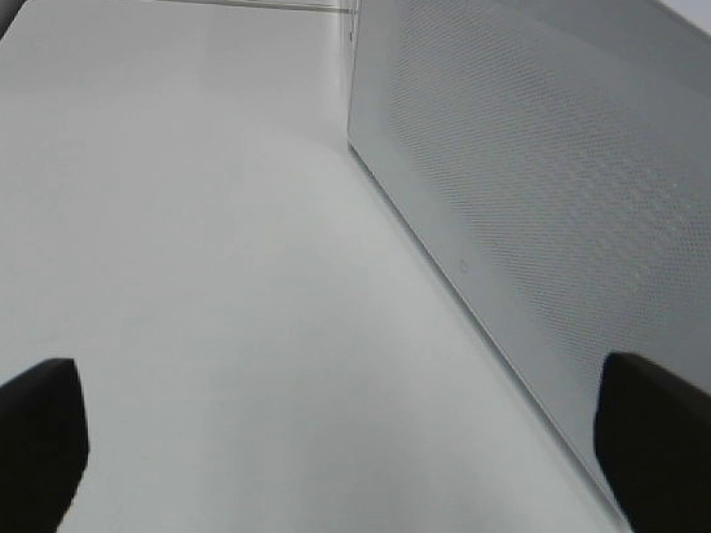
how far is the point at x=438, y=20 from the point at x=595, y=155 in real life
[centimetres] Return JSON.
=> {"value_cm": 13.0}
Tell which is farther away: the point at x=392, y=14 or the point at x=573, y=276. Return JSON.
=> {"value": "point at x=392, y=14"}
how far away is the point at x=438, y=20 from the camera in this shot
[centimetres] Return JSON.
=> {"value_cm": 35.1}
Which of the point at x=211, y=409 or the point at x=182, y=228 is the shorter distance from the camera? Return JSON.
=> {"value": "point at x=211, y=409"}
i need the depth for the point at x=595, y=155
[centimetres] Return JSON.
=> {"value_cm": 27.6}
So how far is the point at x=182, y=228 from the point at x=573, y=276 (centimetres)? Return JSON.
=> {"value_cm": 27.4}
